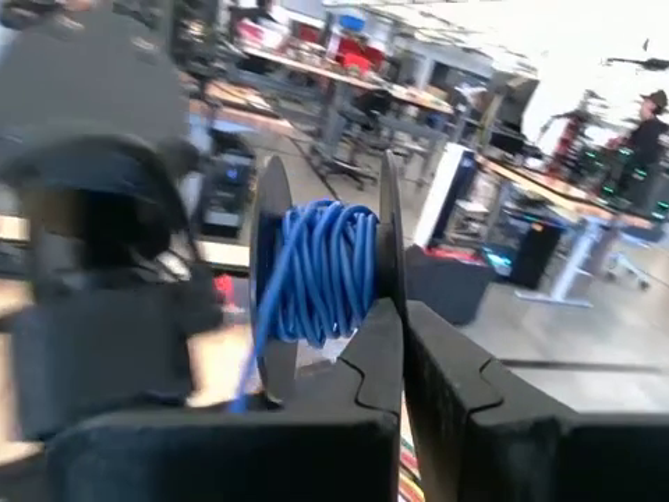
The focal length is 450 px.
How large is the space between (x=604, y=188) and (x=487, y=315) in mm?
1417

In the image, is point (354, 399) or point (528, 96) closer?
point (354, 399)

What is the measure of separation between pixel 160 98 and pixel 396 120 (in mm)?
4754

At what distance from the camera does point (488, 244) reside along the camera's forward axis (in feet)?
11.330

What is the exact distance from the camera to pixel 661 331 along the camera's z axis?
3265 mm

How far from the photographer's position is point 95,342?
157mm

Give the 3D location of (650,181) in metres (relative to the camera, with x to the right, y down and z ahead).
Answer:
(2.305, -0.504, 3.137)

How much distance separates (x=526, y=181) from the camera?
3.123 metres

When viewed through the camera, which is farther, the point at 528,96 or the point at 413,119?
the point at 413,119

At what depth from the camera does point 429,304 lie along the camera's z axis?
7.940ft

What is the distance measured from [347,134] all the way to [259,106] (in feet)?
8.961

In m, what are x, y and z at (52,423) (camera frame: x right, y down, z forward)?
(-0.093, 0.057, 0.151)

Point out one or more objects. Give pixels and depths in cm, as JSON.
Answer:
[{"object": "reel", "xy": [389, 265], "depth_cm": 11.1}]

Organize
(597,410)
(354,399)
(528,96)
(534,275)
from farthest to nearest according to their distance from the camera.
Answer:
(528,96) > (534,275) > (597,410) > (354,399)

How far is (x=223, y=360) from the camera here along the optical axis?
550 mm

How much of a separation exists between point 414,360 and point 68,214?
0.148 meters

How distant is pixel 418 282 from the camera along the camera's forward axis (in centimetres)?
232.5

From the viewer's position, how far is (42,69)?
0.514 ft
